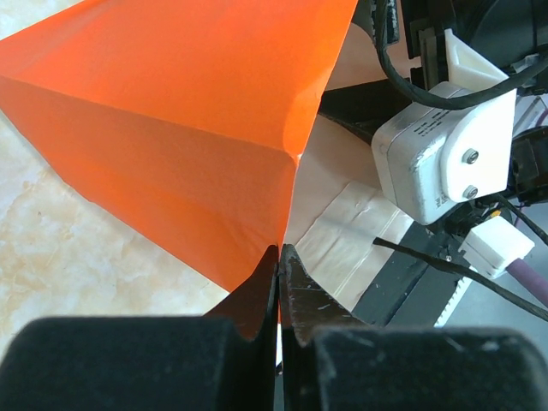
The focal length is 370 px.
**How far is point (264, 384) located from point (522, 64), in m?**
0.187 m

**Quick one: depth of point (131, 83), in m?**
0.142 m

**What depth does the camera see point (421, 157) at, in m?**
0.129 m

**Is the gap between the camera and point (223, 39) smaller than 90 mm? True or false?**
false

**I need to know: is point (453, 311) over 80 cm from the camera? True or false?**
false

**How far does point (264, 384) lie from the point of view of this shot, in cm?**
5.4 cm

